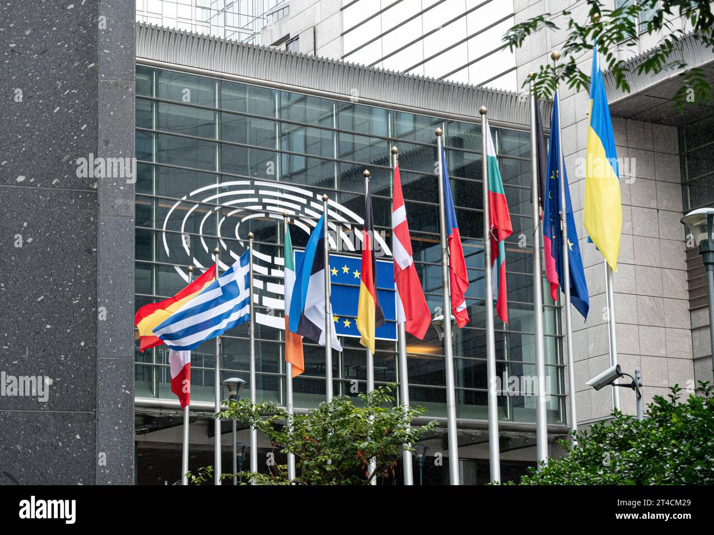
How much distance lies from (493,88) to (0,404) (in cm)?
3655

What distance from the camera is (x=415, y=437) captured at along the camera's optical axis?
20.8m

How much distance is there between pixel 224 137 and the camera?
37.3 meters

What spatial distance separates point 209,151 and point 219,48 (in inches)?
138

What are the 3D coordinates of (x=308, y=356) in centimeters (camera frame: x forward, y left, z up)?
(3597, 155, -283)

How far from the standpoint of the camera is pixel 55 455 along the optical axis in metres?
8.86

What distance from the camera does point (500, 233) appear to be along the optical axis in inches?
918

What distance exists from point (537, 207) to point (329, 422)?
241 inches

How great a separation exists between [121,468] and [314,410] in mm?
12317

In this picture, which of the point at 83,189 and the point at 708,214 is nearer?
the point at 83,189

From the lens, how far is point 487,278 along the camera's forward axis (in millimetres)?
23911

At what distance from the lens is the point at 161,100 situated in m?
36.3

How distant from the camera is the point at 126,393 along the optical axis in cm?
915

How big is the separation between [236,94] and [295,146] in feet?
8.82

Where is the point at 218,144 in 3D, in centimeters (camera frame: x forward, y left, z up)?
(3709, 457, 406)

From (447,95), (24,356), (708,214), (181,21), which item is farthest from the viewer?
(181,21)

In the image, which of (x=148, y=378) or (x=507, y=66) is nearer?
(x=148, y=378)

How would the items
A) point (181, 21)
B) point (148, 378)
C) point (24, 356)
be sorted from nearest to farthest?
point (24, 356), point (148, 378), point (181, 21)

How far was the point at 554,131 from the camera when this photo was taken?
22.9 meters

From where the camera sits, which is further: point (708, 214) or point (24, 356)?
point (708, 214)

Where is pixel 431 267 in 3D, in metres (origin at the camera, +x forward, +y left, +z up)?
(39.04, -2.58, 0.01)

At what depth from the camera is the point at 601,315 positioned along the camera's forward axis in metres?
40.0

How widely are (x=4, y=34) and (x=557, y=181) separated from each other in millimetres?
14749
